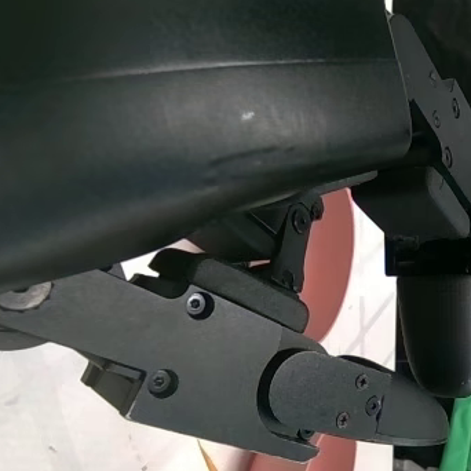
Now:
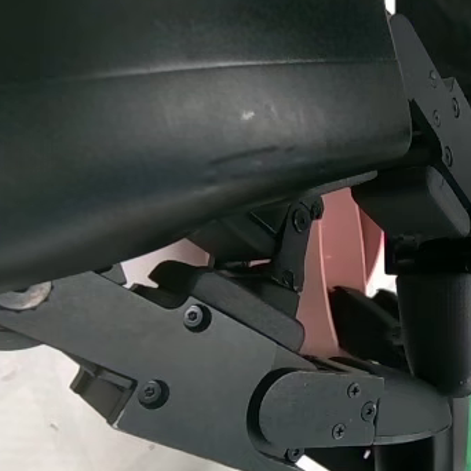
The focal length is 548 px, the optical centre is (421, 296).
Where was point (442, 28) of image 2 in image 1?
[437, 57]
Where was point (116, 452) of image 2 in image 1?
out of view
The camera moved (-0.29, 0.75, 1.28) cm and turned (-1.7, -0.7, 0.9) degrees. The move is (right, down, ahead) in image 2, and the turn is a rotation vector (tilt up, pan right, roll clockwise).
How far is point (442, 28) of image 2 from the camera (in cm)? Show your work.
Same point in image 1: (437, 57)
Lens distortion: small
With the camera's turn undone = (437, 57) rotated by (1.7, 0.7, -0.9) degrees = (440, 37)
Parallax in y = 37 − 28 = 9 px, too small to triangulate
Depth by eye ≈ 82.1 cm
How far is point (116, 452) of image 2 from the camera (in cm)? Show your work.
Same point in image 1: out of view, so can't triangulate
Depth by eye ≈ 26.7 cm
